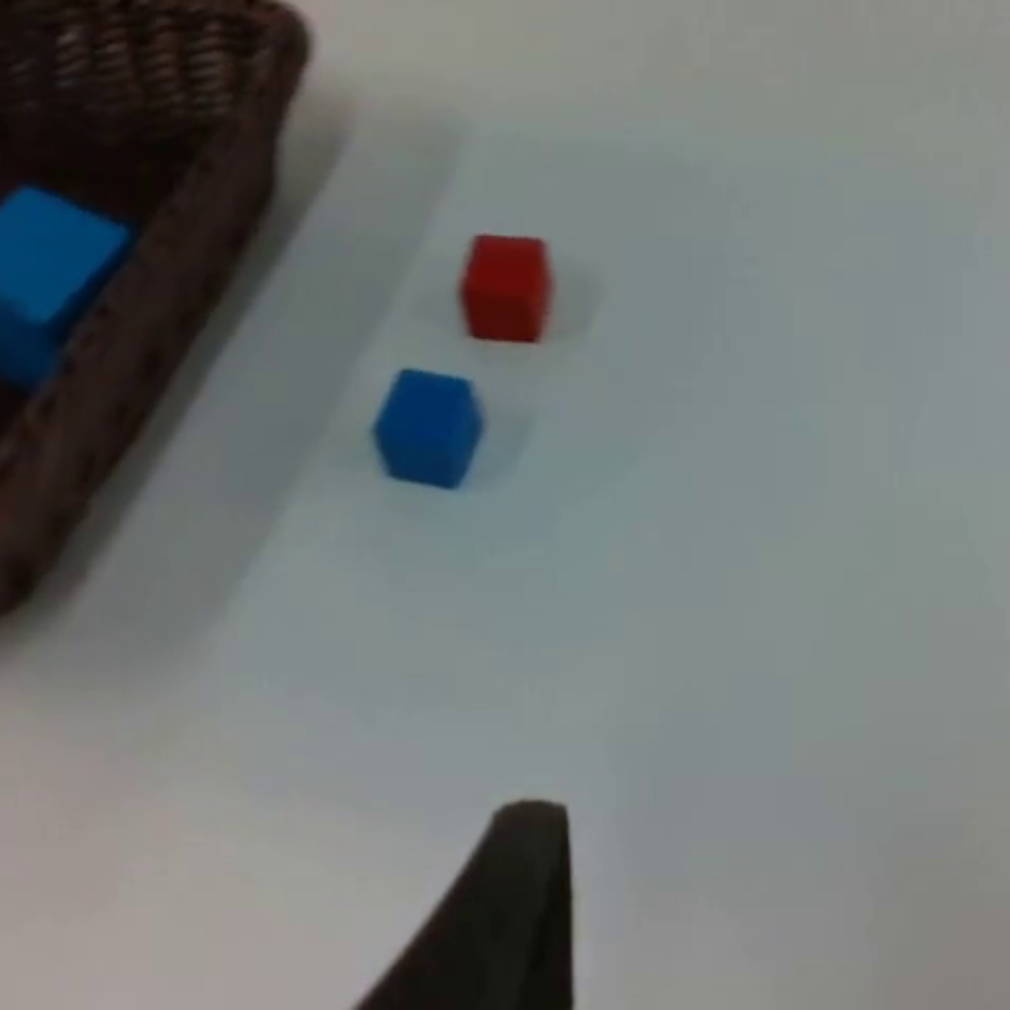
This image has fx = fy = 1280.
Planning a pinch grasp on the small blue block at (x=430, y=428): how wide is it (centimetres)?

3.9 centimetres

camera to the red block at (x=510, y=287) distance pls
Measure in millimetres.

I'd estimate 495 millimetres.

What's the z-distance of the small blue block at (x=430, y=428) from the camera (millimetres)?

Maybe 461 millimetres.

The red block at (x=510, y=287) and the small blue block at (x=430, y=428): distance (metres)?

~0.071 metres

